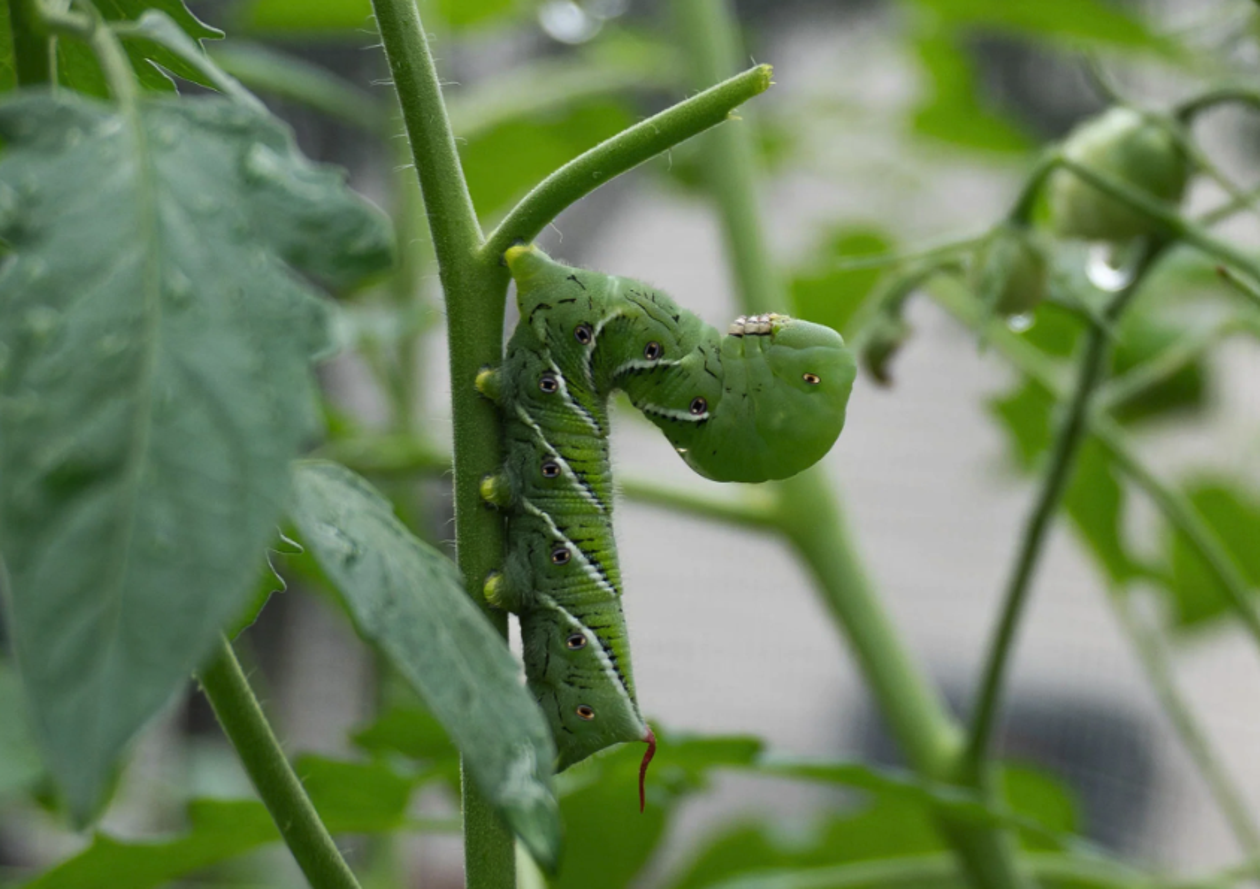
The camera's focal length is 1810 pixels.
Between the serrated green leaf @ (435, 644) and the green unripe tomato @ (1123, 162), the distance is 5.2 in.
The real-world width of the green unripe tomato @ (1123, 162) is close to 0.7 in.
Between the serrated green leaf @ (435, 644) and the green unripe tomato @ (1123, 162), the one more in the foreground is the serrated green leaf.
